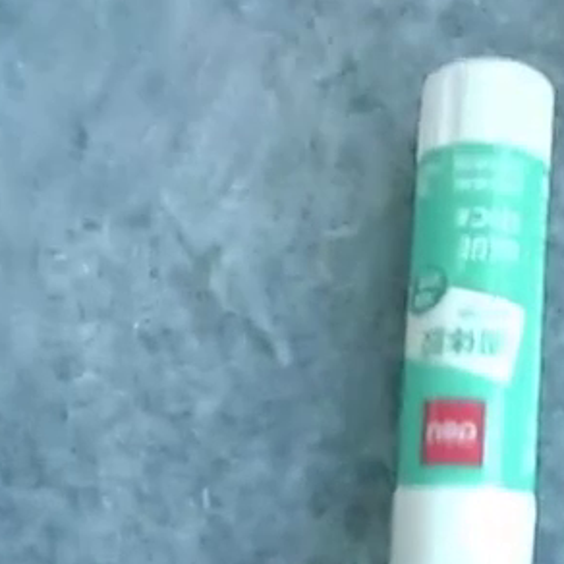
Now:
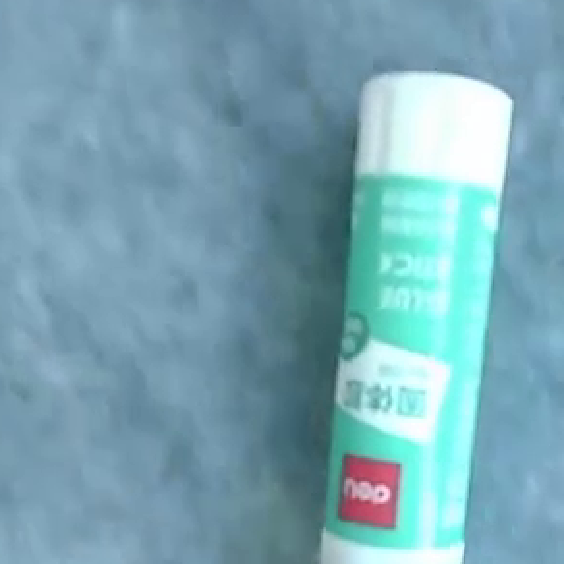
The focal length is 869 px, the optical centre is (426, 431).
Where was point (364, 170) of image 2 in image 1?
moved
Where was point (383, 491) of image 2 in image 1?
moved
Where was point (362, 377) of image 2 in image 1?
moved
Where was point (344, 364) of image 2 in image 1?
moved
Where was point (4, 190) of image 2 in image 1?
[290, 498]
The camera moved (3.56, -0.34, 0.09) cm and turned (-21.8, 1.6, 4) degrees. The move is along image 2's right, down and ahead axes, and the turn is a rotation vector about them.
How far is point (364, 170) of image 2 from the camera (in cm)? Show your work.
Same point in image 1: it moved, so can't triangulate
Estimated depth ~ 10.7 cm
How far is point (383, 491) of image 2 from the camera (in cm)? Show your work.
Same point in image 1: it moved, so can't triangulate
Estimated depth ~ 11.2 cm
